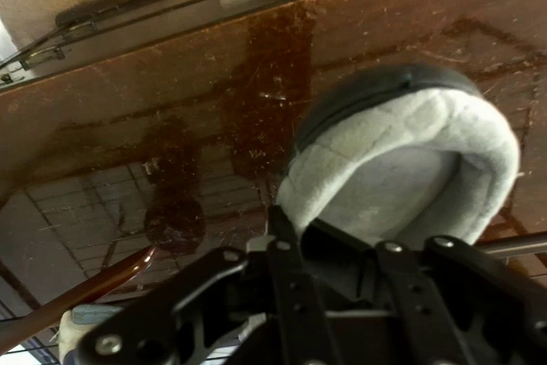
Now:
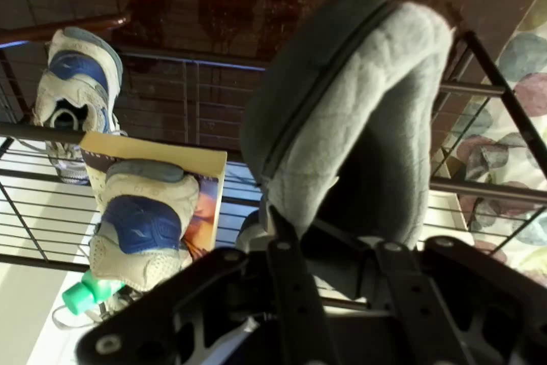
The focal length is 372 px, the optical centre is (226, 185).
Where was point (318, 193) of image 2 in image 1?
moved
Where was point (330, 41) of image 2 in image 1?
moved
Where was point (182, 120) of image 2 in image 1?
hidden
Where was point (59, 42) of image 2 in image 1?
[67, 339]
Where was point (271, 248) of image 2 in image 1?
on the gripper
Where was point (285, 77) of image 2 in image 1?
moved
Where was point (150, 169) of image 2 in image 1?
out of view
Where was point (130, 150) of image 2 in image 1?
out of view
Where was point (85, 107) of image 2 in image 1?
out of view
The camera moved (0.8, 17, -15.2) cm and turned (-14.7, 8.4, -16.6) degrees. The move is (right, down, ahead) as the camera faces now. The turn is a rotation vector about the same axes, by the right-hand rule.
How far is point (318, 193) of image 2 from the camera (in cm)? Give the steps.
Match in image 1: it moved, so can't triangulate
Estimated depth ≈ 13.7 cm
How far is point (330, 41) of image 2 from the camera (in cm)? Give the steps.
Match in image 1: it moved, so can't triangulate
Estimated depth ≈ 12.3 cm
